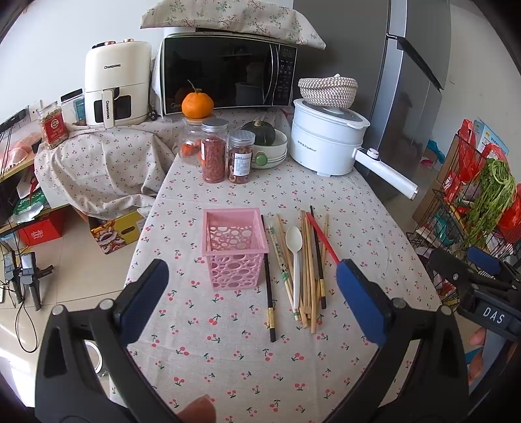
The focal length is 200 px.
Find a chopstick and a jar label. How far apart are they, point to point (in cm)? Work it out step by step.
Chopstick: pixel (268, 279), depth: about 29.7 cm
Jar label: pixel (241, 160), depth: about 44.0 cm
Gap in the image plane: about 22.0 cm
Depth gap = 44.0 - 29.7 = 14.3 cm
Straight-line distance = sqrt(gap in the image plane^2 + depth gap^2) = sqrt(22.0^2 + 14.3^2) = 26.2 cm
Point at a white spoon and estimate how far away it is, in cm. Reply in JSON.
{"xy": [293, 237], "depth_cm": 36.6}
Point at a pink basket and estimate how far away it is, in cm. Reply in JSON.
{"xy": [234, 237], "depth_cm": 29.9}
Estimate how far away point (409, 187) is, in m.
0.382
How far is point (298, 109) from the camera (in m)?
0.497
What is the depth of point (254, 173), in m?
0.524
